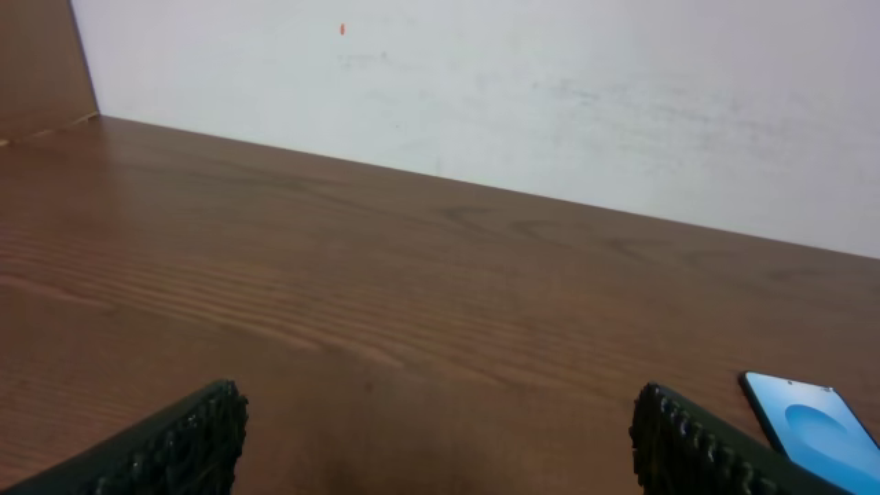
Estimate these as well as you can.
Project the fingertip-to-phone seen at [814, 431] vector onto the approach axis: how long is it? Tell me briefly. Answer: 155 mm ahead.
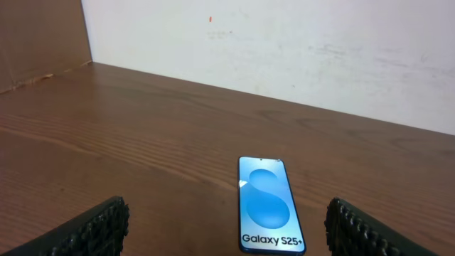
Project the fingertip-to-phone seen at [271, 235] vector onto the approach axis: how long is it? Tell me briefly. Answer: 112 mm ahead.
